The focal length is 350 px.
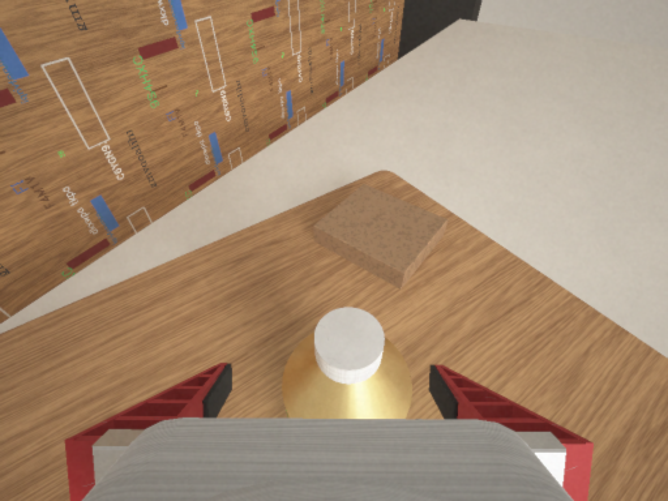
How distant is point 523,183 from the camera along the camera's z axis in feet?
1.543

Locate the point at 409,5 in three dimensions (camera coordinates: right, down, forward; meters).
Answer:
(0.331, -1.080, 1.538)

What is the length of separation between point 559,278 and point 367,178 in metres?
0.256

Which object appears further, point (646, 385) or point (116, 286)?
point (116, 286)

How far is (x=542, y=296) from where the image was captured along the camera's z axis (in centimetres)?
33.8

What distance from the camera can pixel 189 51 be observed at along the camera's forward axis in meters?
0.577

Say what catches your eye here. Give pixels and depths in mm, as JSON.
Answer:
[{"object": "box", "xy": [380, 234], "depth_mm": 363}, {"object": "bottle", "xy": [347, 372], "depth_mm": 139}]

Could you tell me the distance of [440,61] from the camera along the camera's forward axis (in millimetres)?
800

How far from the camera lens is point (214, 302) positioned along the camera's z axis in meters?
0.335

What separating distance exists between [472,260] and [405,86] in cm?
47.3

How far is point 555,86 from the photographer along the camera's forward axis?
27.49 inches

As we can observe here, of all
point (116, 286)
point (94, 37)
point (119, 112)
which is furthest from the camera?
point (119, 112)

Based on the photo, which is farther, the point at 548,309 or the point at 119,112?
the point at 119,112

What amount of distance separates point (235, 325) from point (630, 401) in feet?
1.071

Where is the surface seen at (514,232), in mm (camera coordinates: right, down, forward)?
(209, -20, 403)

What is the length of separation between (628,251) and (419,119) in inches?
14.22

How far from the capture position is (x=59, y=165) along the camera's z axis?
0.481 metres

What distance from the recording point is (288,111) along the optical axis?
85.2cm
